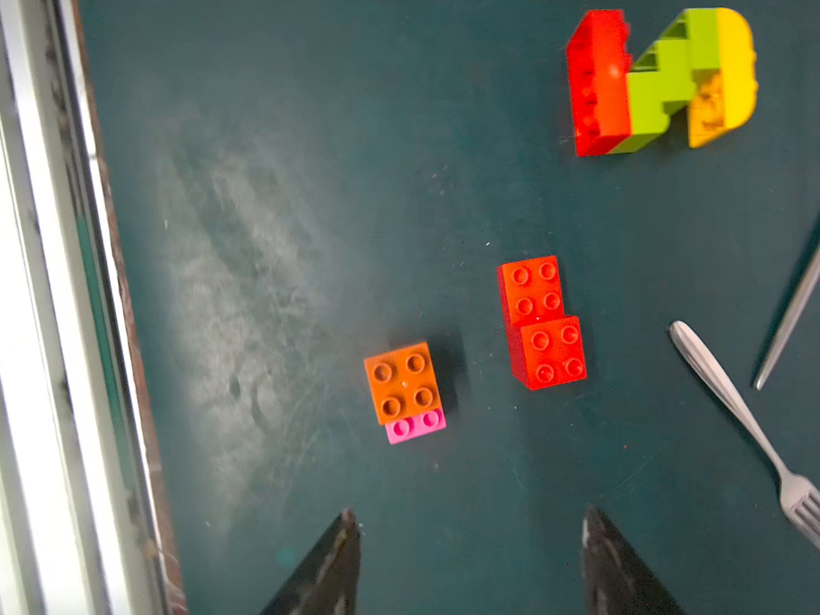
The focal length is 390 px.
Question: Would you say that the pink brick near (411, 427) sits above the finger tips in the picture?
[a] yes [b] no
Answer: [a] yes

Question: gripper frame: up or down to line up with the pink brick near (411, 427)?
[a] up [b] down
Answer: [b] down

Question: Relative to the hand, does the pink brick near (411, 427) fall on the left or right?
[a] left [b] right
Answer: [a] left

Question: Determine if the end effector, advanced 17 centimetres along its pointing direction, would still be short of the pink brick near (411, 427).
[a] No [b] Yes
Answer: [a] No

